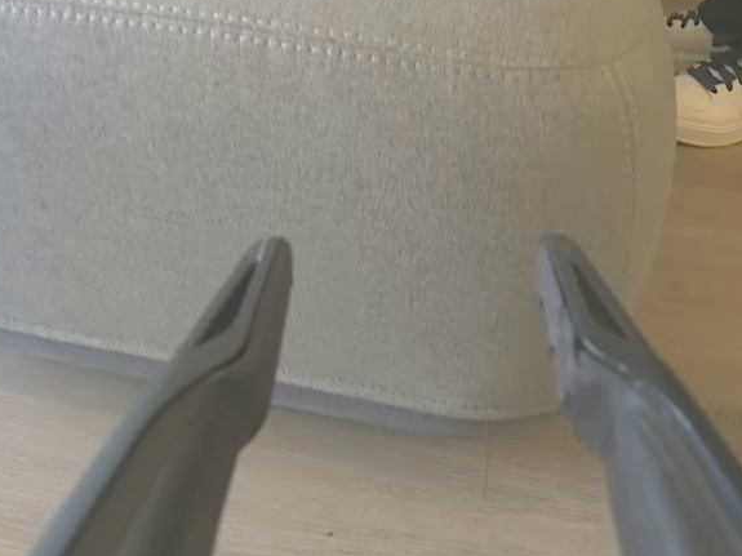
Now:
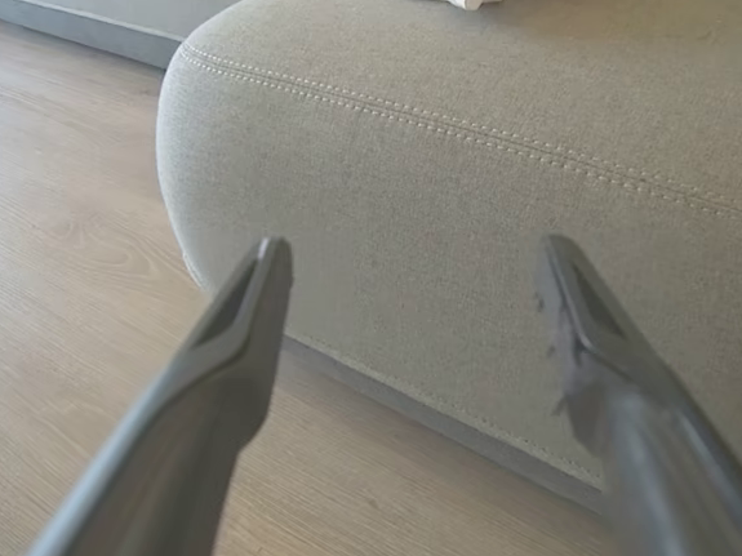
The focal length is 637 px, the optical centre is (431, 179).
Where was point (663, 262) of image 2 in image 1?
[368, 131]
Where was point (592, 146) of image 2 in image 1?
[269, 9]
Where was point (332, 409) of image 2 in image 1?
[66, 395]
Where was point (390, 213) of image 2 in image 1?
[43, 137]
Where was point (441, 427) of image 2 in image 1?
hidden
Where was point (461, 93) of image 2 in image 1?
out of view
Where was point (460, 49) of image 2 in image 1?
out of view
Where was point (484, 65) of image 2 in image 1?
out of view
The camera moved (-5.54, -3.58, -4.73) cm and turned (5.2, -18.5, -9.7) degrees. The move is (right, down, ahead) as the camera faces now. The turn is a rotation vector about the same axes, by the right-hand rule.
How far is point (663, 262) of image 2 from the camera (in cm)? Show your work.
Match in image 1: (368, 131)
Lens distortion: small
With the camera's turn undone = (368, 131) rotated by (-5.2, 18.5, 9.7) degrees = (580, 196)
Shift in x = 580 - 663 = -83 px
Pixels from centre = 580 - 431 = 149 px
Depth = (focal length * move right - pixels from centre * move ahead) / shift = (637 * (-5.54) - 149 * (-4.73)) / (-83) = (-3528.98 - (-704.77)) / (-83) = -2824.21 / (-83) = 34.0 cm
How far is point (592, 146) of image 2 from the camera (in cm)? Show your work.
Match in image 1: (269, 9)
Lens distortion: small
With the camera's turn undone = (269, 9) rotated by (-5.2, 18.5, 9.7) degrees = (503, 66)
Shift in x = 503 - 592 = -89 px
Pixels from centre = 503 - 431 = 72 px
Depth = (focal length * move right - pixels from centre * move ahead) / shift = (637 * (-5.54) - 72 * (-4.73)) / (-89) = (-3528.98 - (-340.56)) / (-89) = -3188.42 / (-89) = 35.8 cm
